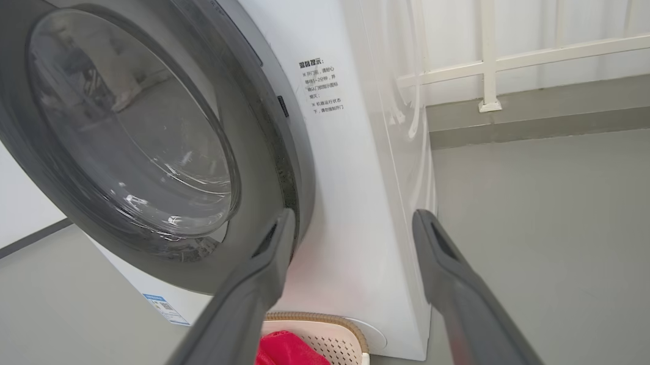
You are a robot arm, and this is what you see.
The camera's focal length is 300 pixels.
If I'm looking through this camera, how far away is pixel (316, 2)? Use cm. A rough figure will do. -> 22 cm
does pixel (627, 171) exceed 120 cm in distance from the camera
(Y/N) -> N
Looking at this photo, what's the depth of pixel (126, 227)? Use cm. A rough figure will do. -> 47 cm
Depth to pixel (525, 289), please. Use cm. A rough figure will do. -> 54 cm
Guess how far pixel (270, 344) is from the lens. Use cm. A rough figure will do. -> 46 cm
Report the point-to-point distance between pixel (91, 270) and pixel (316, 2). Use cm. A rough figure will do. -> 124 cm
